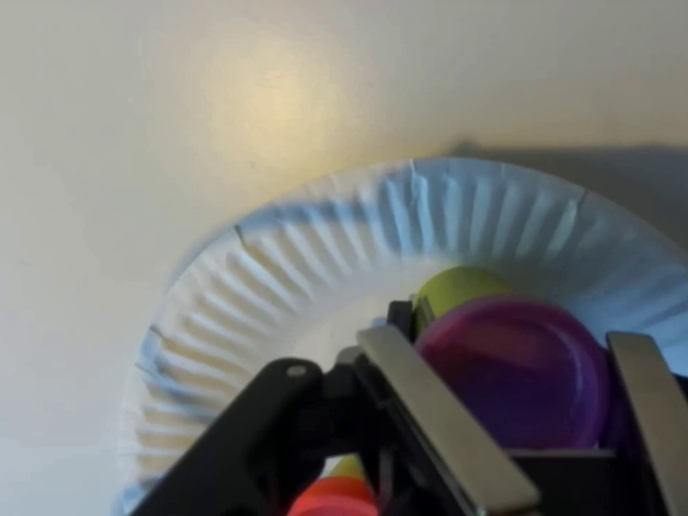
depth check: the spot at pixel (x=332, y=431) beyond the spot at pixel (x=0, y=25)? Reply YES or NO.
NO.
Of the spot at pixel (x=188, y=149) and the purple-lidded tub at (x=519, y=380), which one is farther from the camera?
The spot at pixel (x=188, y=149).
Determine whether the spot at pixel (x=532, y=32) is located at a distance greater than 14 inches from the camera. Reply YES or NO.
NO.
